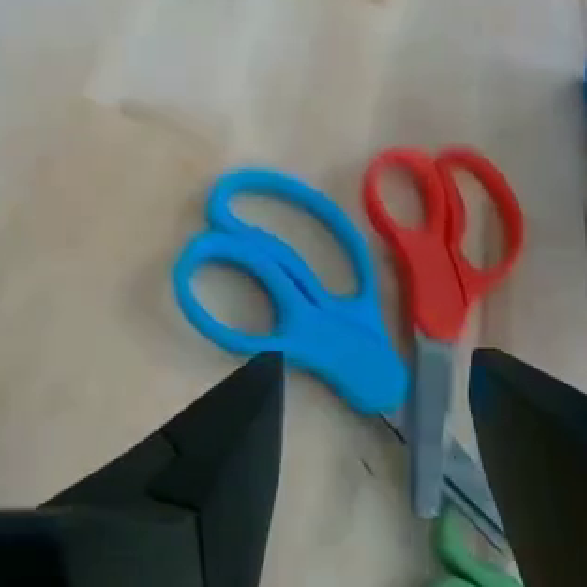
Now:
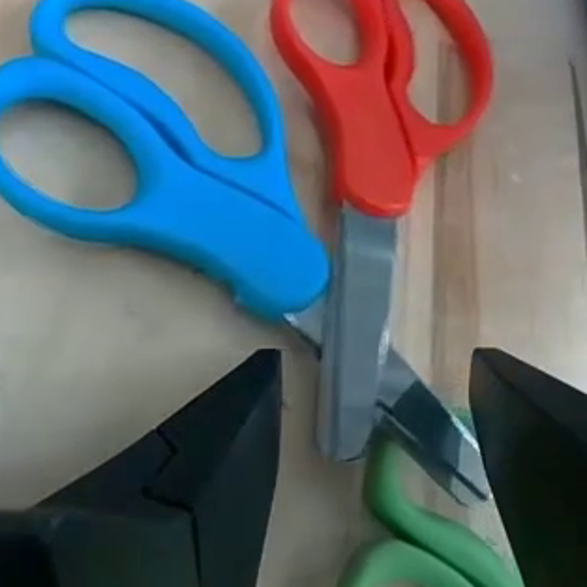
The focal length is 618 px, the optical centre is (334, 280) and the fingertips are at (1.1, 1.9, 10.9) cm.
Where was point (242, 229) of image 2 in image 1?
[349, 350]
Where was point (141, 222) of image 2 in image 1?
[281, 343]
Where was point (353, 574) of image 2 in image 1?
out of view
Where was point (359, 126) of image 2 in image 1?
[425, 272]
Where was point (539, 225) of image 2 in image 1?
[559, 345]
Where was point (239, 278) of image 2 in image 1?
[346, 384]
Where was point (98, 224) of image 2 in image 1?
[253, 345]
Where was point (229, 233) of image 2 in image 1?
[341, 352]
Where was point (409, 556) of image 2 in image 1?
out of view
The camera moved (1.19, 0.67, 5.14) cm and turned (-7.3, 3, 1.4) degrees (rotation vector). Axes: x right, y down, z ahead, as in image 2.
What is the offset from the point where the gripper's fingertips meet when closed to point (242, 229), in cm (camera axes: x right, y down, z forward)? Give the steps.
In image 1: (349, 350)
Lens distortion: small
Without the rotation = (349, 350) rotated by (7.3, -3, -1.4) degrees = (317, 271)
Parallax in x = 317 - 242 = 75 px
Pixels from centre = 317 - 334 = -17 px
Depth = (focal length * move right - pixels from centre * move ahead) / parallax = (618 * 1.19 - (-17) * 5.14) / 75 = (735.42 - (-87.38)) / 75 = 822.8 / 75 = 11.0 cm
Right of the camera = (x - centre x) * depth / focal length = (242 - 334) * 11.0 / 618 = -1.6 cm
Down from the camera = (y - centre y) * depth / focal length = (229 - 280) * 11.0 / 618 = -0.9 cm
Offset = (right, down, depth) - fingertips = (-1.6, -0.9, 11.0) - (1.1, 1.9, 10.9) = (-2.7, -2.8, 0.1) cm
Would the fingertips close on that exact spot? no
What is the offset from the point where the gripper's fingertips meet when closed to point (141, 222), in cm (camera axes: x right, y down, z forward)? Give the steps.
In image 1: (281, 343)
Lens distortion: small
Without the rotation = (281, 343) rotated by (7.3, -3, -1.4) degrees = (249, 266)
Parallax in x = 249 - 141 = 108 px
Pixels from centre = 249 - 334 = -85 px
Depth = (focal length * move right - pixels from centre * move ahead) / parallax = (618 * 1.19 - (-85) * 5.14) / 108 = (735.42 - (-436.9)) / 108 = 1172.32 / 108 = 10.9 cm
Right of the camera = (x - centre x) * depth / focal length = (141 - 334) * 10.9 / 618 = -3.4 cm
Down from the camera = (y - centre y) * depth / focal length = (222 - 280) * 10.9 / 618 = -1.0 cm
Offset = (right, down, depth) - fingertips = (-3.4, -1.0, 10.9) - (1.1, 1.9, 10.9) = (-4.5, -2.9, 0.0) cm
Would the fingertips close on that exact spot? no
